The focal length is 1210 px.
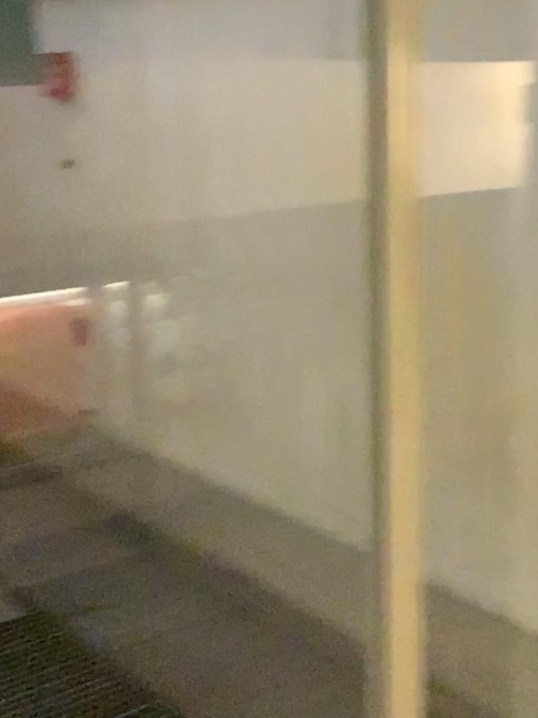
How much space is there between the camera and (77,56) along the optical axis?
3.89 metres

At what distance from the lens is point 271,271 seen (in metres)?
3.20

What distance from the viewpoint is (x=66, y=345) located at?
14.5 feet

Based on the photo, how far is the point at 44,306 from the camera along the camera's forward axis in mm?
4453

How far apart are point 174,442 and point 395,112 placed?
2.46 meters

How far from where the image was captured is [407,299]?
4.93 feet

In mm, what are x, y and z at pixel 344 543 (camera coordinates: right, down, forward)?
(197, 479, 3141)

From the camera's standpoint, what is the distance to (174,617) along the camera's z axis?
10.8ft

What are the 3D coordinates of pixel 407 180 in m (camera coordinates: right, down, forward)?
(0.17, -0.22, 1.46)

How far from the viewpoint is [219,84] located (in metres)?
3.26

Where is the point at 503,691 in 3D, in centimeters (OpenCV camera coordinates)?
(53, 75, 270)

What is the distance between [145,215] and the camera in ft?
12.2

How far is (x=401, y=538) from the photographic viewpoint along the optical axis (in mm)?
1553
